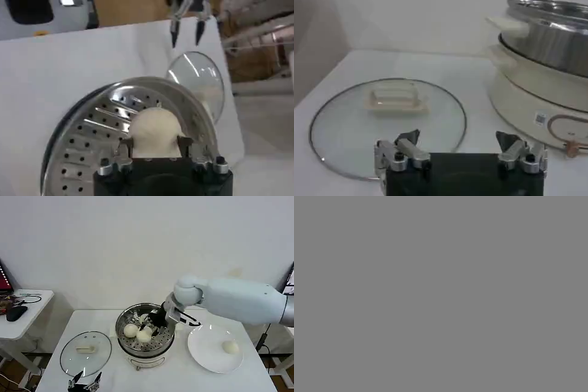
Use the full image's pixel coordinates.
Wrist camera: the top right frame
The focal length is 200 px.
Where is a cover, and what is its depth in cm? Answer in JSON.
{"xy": [387, 124], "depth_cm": 37.6}
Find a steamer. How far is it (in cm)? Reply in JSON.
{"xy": [572, 40], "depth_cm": 27.5}
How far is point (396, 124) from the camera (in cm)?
37.8
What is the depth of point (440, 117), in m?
0.411
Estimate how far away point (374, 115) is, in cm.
39.3
